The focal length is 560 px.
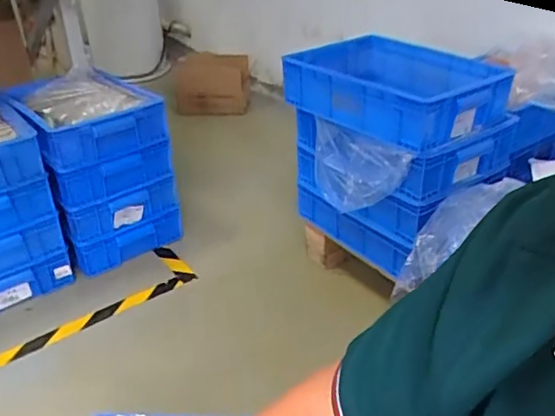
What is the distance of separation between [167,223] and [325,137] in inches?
22.82

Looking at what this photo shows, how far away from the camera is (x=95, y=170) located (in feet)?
4.360

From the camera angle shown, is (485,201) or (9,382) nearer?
(485,201)

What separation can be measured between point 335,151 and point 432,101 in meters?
0.240

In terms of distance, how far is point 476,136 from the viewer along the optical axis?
43.68 inches

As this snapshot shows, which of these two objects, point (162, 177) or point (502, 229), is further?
point (162, 177)

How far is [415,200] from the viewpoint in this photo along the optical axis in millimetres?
1087

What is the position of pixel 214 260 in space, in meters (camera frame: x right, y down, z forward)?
(-0.204, 0.172, 1.810)

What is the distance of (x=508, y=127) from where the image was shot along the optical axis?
117.0cm

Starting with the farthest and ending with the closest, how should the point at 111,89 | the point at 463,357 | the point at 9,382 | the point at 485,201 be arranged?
1. the point at 111,89
2. the point at 9,382
3. the point at 485,201
4. the point at 463,357

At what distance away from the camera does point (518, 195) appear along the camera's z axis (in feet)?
0.956

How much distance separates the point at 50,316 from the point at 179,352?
1.366 ft

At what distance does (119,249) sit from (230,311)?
1.990 ft

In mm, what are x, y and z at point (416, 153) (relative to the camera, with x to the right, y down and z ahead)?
(257, -101, 1029)

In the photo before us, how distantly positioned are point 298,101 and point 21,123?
611mm

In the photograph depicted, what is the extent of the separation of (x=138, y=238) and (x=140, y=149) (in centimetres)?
24.9

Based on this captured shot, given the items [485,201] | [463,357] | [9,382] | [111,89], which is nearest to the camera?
[463,357]

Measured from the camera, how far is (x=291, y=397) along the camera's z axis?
42.0 centimetres

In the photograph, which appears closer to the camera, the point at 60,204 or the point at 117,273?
the point at 60,204

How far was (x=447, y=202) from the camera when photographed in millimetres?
1055

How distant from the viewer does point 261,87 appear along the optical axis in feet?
8.853

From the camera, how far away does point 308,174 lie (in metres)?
1.328

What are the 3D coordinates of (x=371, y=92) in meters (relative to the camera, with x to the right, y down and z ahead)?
(0.193, -0.238, 1.145)
